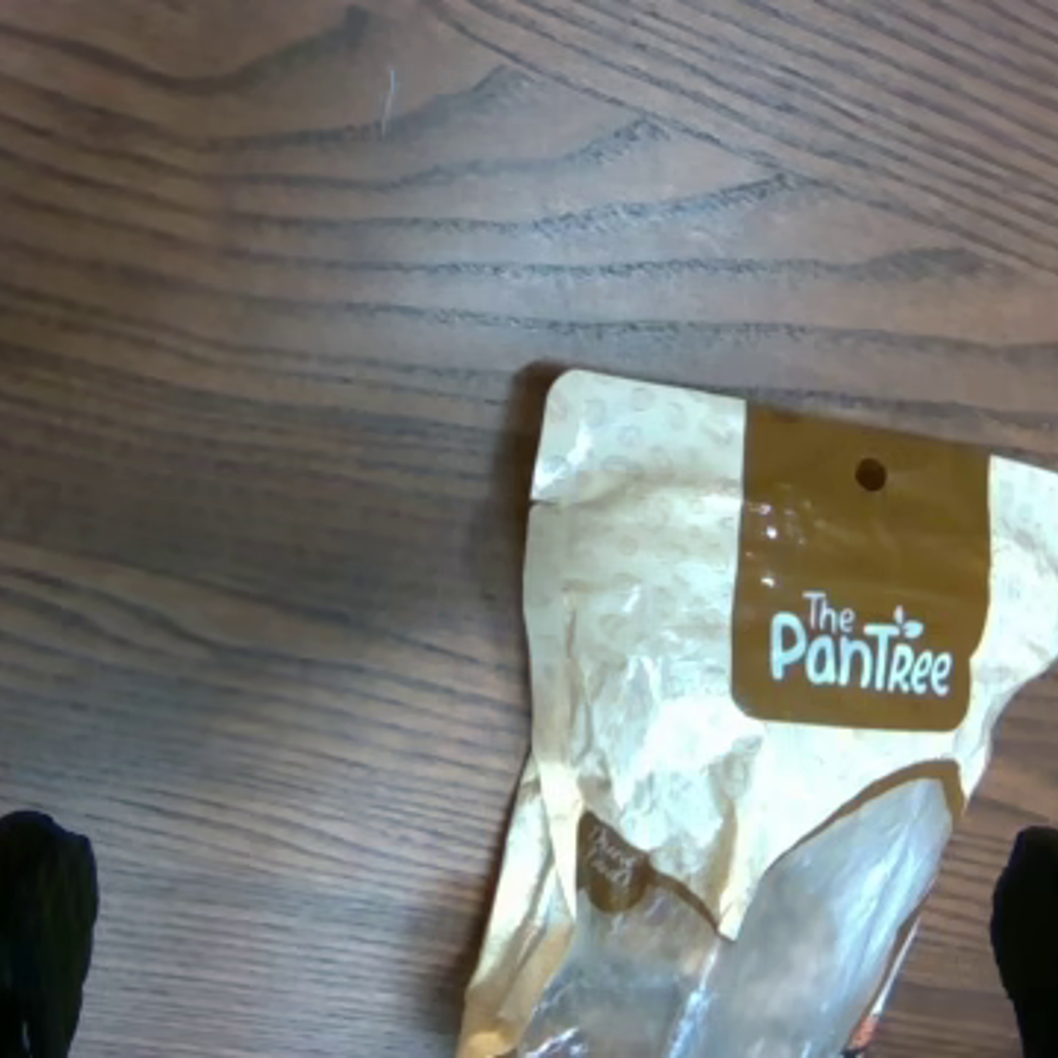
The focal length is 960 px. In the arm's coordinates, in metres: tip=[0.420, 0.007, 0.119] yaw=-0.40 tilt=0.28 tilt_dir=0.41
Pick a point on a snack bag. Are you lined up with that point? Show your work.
Snack bag: pixel (827, 648)
Going straight down, the gripper lands at: (420, 542)
Error right in the picture ≈ 0.082 m
Error up in the picture ≈ -0.017 m
Picture right, in the arm's axes = (cos(yaw), sin(yaw)) = (cos(-0.40), sin(-0.40)) = (0.921, -0.389)
Picture up, in the arm's axes = (-sin(yaw), cos(yaw)) = (0.389, 0.921)
Move = error right × picture right + error up × picture up = 0.082 × (0.921, -0.389) + (-0.017) × (0.389, 0.921) = (0.069, -0.048) m
Goal = tip + move = (0.420, 0.007) + (0.069, -0.048) = (0.489, -0.041) m
Distance to move = √(0.069² + (-0.048)²) = 0.084 m
Lined up (within 0.02 m)? 0.084 ≥ 0.02, so no
